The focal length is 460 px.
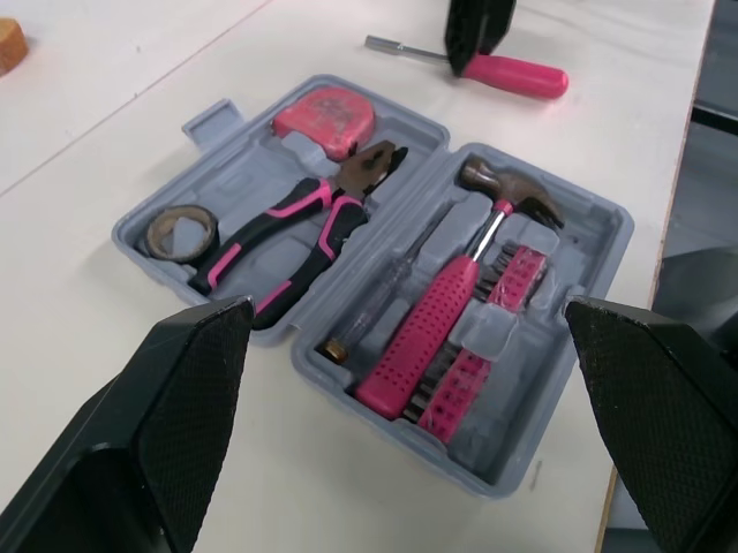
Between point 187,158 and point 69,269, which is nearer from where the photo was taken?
point 69,269

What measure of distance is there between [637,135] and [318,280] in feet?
0.917

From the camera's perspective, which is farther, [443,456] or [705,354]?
[443,456]

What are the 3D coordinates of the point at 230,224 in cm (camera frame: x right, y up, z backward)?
(-8.3, 2.9, -26.6)

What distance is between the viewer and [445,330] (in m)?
0.229

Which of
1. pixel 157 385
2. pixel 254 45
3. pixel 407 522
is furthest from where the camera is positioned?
pixel 254 45

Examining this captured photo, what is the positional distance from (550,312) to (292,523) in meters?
0.164

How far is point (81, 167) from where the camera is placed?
0.972ft

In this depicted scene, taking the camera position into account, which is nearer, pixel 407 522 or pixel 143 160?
pixel 407 522

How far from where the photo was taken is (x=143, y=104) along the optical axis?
337mm

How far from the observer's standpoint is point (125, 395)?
0.061 m

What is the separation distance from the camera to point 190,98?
34.3 cm

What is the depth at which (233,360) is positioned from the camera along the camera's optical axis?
0.289 ft

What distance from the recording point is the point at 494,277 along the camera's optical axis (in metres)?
0.253

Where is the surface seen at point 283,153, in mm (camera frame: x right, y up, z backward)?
(-58, 79, -299)

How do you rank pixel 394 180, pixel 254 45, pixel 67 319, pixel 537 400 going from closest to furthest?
pixel 537 400
pixel 67 319
pixel 394 180
pixel 254 45

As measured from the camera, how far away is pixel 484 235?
0.264 metres

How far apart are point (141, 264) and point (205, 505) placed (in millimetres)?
199

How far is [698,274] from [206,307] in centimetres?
40.0

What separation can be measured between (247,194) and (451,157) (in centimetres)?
13.4

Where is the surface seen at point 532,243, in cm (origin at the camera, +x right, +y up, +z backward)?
(9.5, 1.7, -26.4)

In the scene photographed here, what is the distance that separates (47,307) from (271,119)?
18.0 centimetres

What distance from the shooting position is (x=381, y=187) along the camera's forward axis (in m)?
0.282
